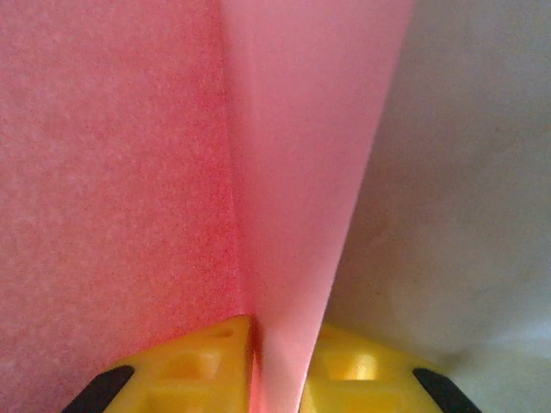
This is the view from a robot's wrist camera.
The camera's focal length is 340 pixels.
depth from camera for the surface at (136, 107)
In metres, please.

About 0.072 metres.

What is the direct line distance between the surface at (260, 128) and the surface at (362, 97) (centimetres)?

Just about 2.3 centimetres.

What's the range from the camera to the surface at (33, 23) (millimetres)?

I'd estimate 61 millimetres.

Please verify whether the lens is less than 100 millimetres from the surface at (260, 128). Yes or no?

Yes

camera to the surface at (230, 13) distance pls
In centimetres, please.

7.5 centimetres.

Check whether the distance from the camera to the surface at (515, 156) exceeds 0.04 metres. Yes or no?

Yes

